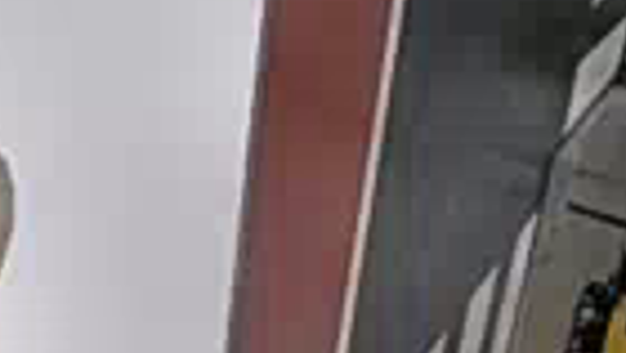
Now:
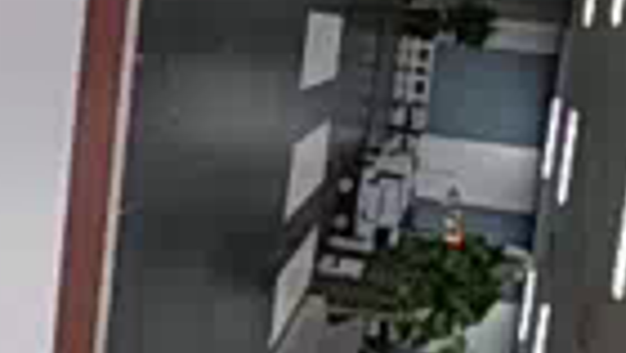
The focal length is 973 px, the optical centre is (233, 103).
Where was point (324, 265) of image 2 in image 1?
out of view
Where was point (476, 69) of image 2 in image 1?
out of view
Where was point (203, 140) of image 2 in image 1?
out of view
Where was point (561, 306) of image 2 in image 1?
out of view
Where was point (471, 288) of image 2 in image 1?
out of view
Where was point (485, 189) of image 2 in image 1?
out of view
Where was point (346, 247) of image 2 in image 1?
out of view
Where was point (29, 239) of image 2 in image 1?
out of view
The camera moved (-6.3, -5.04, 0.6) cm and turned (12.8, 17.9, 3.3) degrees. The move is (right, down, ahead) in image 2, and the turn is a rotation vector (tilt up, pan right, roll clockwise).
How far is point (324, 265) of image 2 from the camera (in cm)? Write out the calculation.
Same point in image 1: out of view, so can't triangulate
Estimated depth ≈ 918.9 cm
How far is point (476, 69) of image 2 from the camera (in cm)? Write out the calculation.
Same point in image 1: out of view, so can't triangulate
Estimated depth ≈ 1154.1 cm
